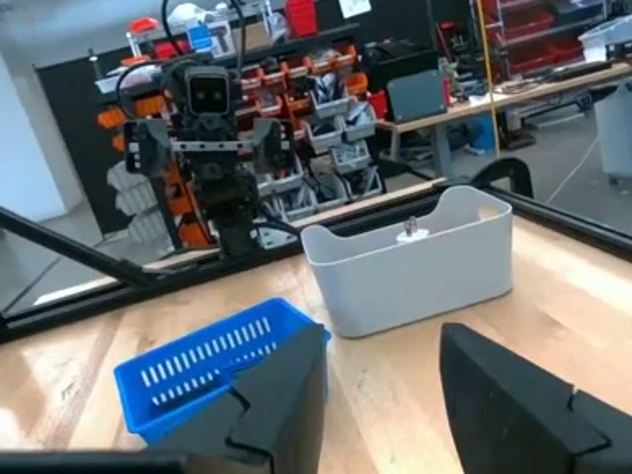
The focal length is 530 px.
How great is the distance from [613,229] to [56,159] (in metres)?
5.692

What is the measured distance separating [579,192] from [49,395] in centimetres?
334.6

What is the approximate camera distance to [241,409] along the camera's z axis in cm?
6.6

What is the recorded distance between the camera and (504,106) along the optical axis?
2359mm

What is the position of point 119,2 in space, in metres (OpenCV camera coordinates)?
(-1.914, -2.287, 5.185)

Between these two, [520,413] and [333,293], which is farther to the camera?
[333,293]

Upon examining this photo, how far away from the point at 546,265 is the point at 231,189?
1.346 ft

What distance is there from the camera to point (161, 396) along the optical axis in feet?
1.447

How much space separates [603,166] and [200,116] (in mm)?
3368

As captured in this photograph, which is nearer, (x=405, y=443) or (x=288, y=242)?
(x=405, y=443)

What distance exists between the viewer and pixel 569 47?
16.422 ft

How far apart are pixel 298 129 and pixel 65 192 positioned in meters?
3.946

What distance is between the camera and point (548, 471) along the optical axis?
2.38 inches

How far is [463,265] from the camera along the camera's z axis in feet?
1.552

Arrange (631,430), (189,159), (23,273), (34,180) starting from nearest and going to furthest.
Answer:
(631,430), (189,159), (23,273), (34,180)

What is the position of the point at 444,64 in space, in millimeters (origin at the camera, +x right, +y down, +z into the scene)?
(578, -777, 2353)

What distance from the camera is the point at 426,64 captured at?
7.557ft

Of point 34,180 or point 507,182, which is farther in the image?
point 34,180

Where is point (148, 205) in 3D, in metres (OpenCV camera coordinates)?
(-0.889, -0.167, 2.808)

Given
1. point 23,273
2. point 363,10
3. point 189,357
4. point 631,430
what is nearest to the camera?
point 631,430

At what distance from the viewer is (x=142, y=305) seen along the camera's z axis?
732mm

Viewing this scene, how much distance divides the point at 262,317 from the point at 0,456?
1.469ft

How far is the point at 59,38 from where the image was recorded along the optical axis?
5.168m
